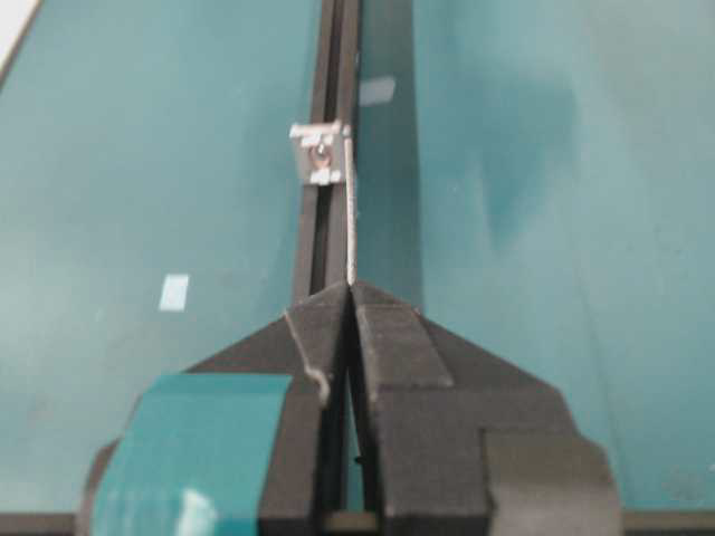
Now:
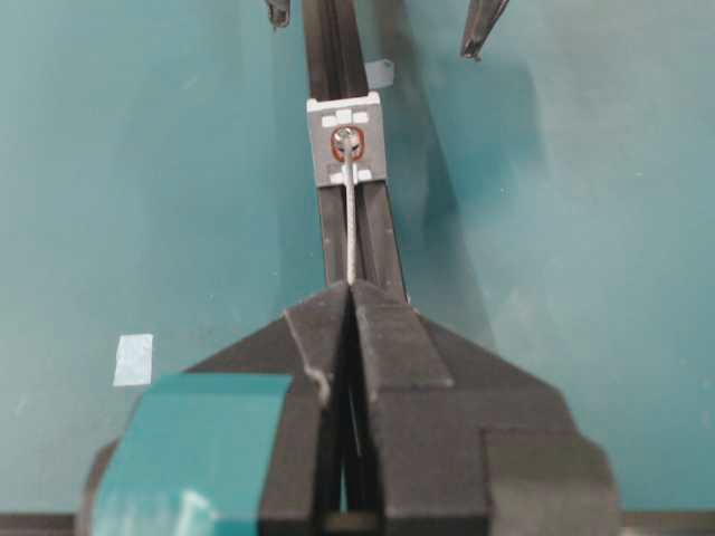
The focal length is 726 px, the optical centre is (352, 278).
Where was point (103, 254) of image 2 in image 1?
[160, 218]
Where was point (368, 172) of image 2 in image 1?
[336, 176]
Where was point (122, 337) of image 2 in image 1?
[166, 275]
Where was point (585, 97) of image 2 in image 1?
[536, 119]
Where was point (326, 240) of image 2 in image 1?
[304, 222]
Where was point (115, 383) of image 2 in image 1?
[160, 308]
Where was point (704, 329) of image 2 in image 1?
[573, 303]
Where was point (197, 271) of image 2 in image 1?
[223, 235]
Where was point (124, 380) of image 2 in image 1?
[167, 306]
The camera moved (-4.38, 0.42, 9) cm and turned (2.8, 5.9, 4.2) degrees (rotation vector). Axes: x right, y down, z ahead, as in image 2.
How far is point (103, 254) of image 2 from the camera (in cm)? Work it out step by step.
In image 1: (160, 218)
Lens distortion: small
Corrected for the turn = (160, 218) rotated by (-2.8, -5.9, -4.2) degrees = (75, 270)
Parallax in x = 75 − 103 = -28 px
Pixels from centre = 75 − 352 = -277 px
Depth = (focal length × move right − pixels from centre × move ahead) ÷ parallax = (726 × (-4.38) − (-277) × 9) ÷ (-28) = (-3179.88 − (-2493)) ÷ (-28) = -686.88 ÷ (-28) = 24.5 cm
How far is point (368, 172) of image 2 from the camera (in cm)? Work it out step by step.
In image 1: (336, 176)
Lens distortion: small
Corrected for the turn = (336, 176) rotated by (-2.8, -5.9, -4.2) degrees = (255, 215)
Parallax in x = 255 − 368 = -113 px
Pixels from centre = 255 − 352 = -97 px
Depth = (focal length × move right − pixels from centre × move ahead) ÷ parallax = (726 × (-4.38) − (-97) × 9) ÷ (-113) = (-3179.88 − (-873)) ÷ (-113) = -2306.88 ÷ (-113) = 20.4 cm
